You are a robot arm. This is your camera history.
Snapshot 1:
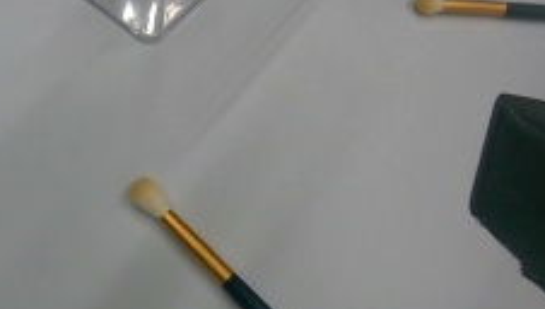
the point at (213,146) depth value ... 23.2 centimeters.
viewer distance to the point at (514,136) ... 8.4 centimeters.
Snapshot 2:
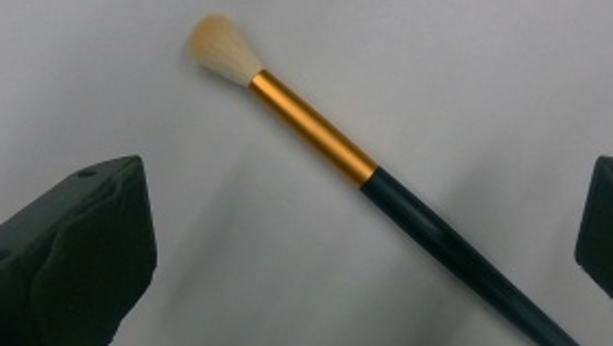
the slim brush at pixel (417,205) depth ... 11.4 centimeters.
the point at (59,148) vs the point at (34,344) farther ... The point at (59,148).
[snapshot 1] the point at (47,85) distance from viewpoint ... 22.3 centimeters.
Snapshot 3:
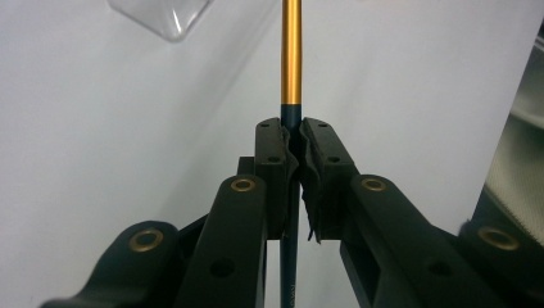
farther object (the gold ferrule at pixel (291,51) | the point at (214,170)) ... The point at (214,170).
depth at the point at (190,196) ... 17.5 centimeters.
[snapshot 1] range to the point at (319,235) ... 22.7 centimeters.
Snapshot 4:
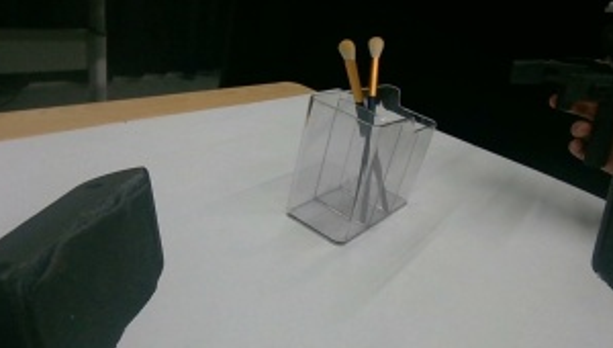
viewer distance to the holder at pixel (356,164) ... 32.0 centimeters.
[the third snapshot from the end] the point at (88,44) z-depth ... 12.0 centimeters.
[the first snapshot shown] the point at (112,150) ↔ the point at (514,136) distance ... 17.1 centimeters.
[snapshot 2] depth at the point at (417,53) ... 11.9 centimeters.
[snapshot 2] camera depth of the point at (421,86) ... 11.8 centimeters.
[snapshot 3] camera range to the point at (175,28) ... 19.2 centimeters.
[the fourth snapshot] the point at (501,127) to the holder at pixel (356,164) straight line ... 92.2 centimeters.
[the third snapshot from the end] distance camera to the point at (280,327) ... 11.6 centimeters.
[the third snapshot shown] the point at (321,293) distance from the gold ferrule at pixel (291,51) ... 14.6 centimeters.
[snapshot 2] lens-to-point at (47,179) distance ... 11.9 centimeters.
